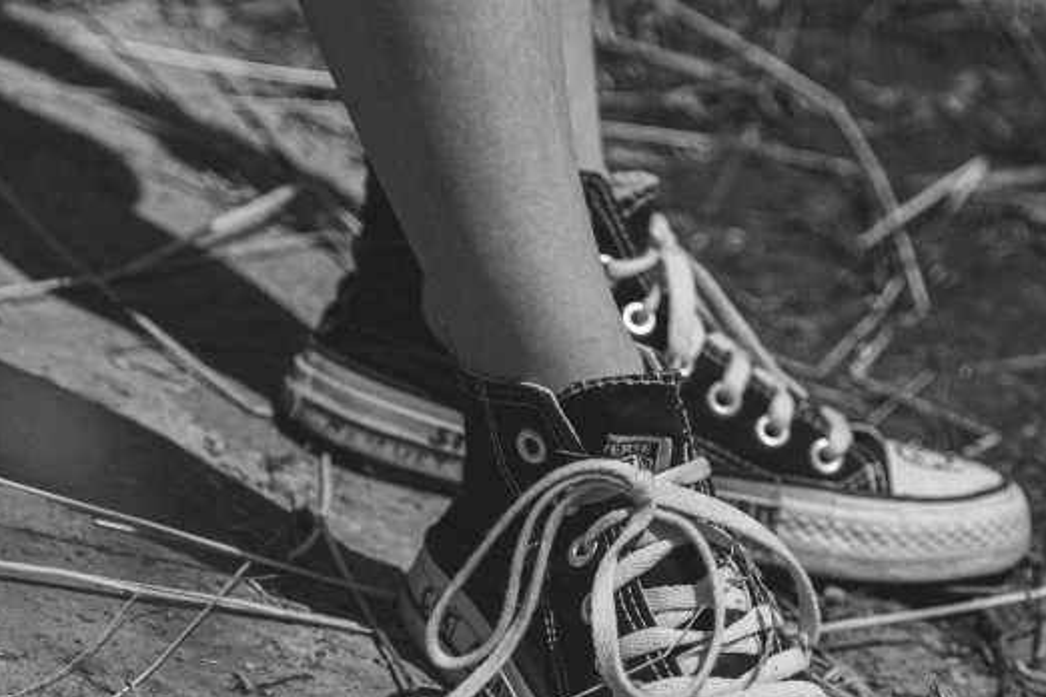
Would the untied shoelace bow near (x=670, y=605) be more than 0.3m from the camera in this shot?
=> Yes
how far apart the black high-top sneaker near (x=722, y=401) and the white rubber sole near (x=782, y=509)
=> 0.048m
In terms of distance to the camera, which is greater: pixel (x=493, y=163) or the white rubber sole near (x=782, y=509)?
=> The white rubber sole near (x=782, y=509)
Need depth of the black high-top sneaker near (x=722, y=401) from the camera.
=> 0.843m
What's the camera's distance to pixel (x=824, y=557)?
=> 0.858m
